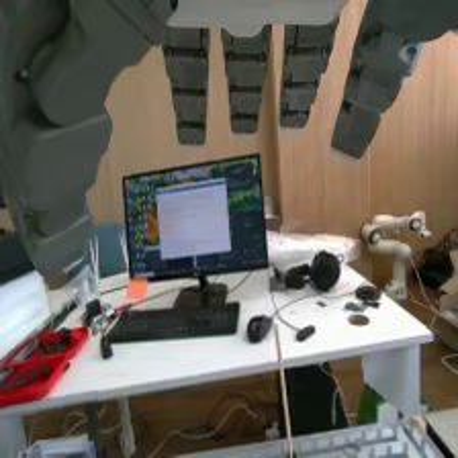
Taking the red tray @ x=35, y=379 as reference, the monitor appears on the right side in the photo.
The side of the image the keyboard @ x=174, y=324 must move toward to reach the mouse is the right.
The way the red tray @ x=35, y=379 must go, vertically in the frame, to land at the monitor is up.
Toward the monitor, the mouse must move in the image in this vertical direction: up.
